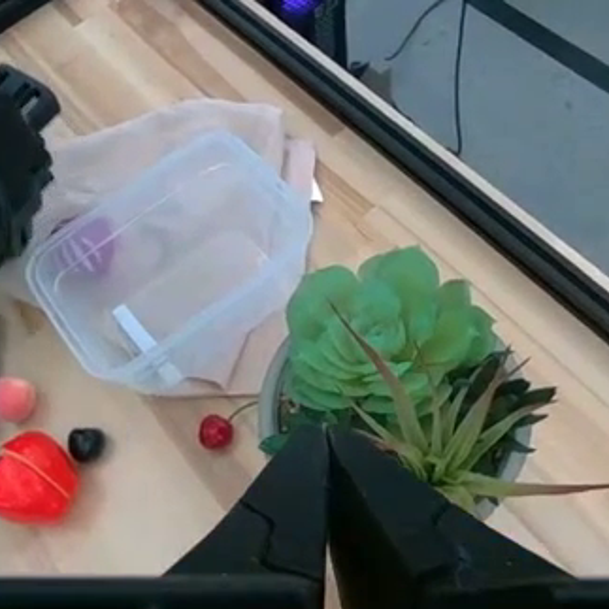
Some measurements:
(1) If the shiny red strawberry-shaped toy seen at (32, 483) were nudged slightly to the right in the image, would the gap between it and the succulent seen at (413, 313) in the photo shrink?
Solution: yes
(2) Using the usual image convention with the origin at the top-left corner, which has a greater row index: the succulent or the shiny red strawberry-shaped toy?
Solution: the shiny red strawberry-shaped toy
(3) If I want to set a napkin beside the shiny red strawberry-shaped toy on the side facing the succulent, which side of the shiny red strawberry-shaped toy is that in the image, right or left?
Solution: right
